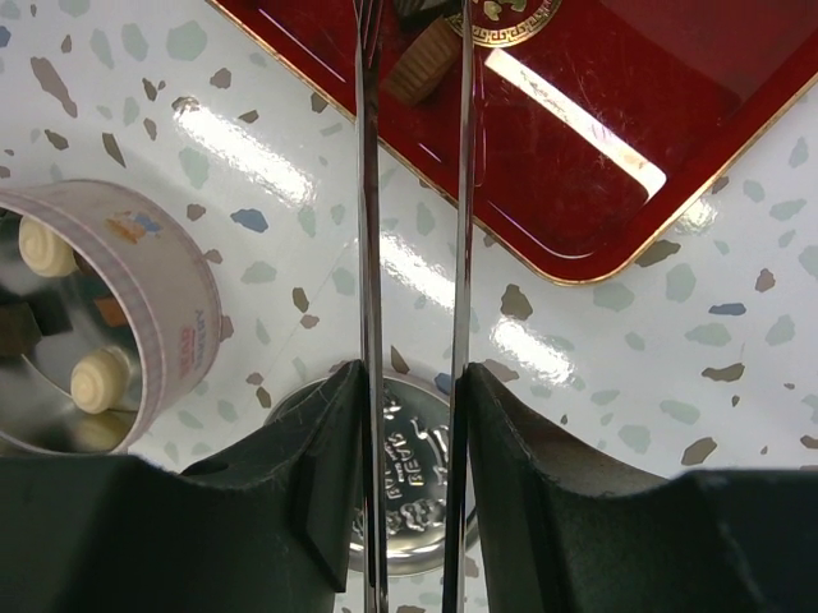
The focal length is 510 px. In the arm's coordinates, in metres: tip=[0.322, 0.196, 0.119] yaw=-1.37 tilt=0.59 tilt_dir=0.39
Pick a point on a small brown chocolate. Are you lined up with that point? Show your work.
Small brown chocolate: pixel (430, 56)
Spot straight below the gripper: (444, 286)
Error right in the picture ~ -0.004 m
Error up in the picture ~ 0.100 m
Picture right, in the arm's axes = (cos(yaw), sin(yaw)) = (cos(-1.37), sin(-1.37)) = (0.199, -0.980)
Picture up, in the arm's axes = (-sin(yaw), cos(yaw)) = (0.980, 0.199)
Move = error right * picture right + error up * picture up = -0.004 * (0.199, -0.980) + 0.100 * (0.980, 0.199) = (0.097, 0.024) m
Target = tip + move = (0.322, 0.196) + (0.097, 0.024) = (0.419, 0.220) m
Length of the move = sqrt(0.097**2 + 0.024**2) = 0.100 m
Lined up (within 0.02 m)? 0.100 >= 0.02, so no
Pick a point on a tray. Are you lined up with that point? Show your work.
Tray: pixel (617, 105)
Spot straight below the gripper: (444, 286)
Error right in the picture ~ 0.074 m
Error up in the picture ~ 0.084 m
Picture right, in the arm's axes = (cos(yaw), sin(yaw)) = (cos(-1.37), sin(-1.37)) = (0.199, -0.980)
Picture up, in the arm's axes = (-sin(yaw), cos(yaw)) = (0.980, 0.199)
Move = error right * picture right + error up * picture up = 0.074 * (0.199, -0.980) + 0.084 * (0.980, 0.199) = (0.097, -0.056) m
Target = tip + move = (0.322, 0.196) + (0.097, -0.056) = (0.419, 0.140) m
Length of the move = sqrt(0.097**2 + (-0.056)**2) = 0.112 m
Lined up (within 0.02 m)? 0.112 >= 0.02, so no
